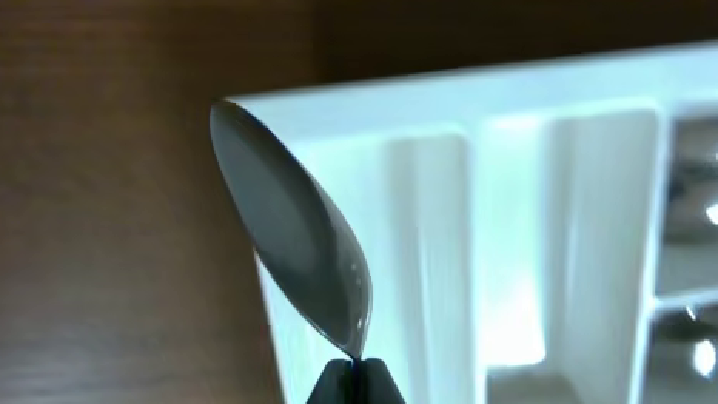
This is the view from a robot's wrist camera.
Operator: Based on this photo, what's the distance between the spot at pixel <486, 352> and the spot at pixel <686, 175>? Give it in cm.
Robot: About 14 cm
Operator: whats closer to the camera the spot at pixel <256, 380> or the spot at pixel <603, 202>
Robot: The spot at pixel <603, 202>
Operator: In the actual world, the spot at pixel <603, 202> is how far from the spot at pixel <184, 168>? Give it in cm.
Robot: About 20 cm
